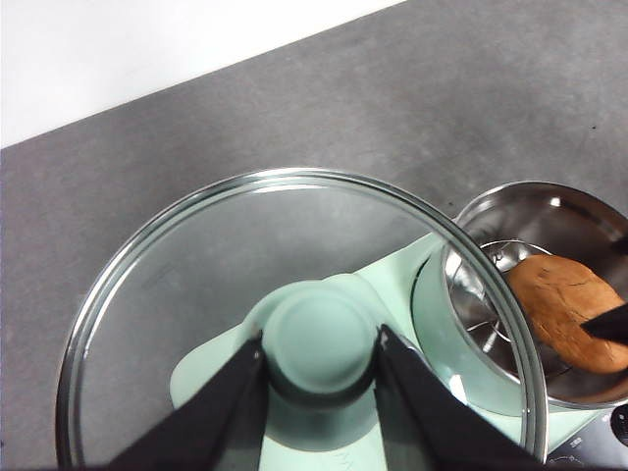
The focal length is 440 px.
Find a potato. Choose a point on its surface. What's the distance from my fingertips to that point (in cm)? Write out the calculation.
Where the fingertips would meet: at (325, 342), depth ≈ 12.3 cm
Potato: at (568, 309), depth ≈ 29.7 cm
Ahead = object depth - fingertip depth = 29.7 - 12.3 = 17.4 cm
Right of the fingertips ≈ 16.3 cm
Down from the fingertips ≈ 1.9 cm
Straight-line distance = sqrt(ahead^2 + right^2 + down^2) = sqrt(17.4^2 + 16.3^2 + 1.9^2) = 23.9 cm
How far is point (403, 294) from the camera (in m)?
0.38
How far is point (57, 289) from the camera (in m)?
0.42
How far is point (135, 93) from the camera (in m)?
0.51
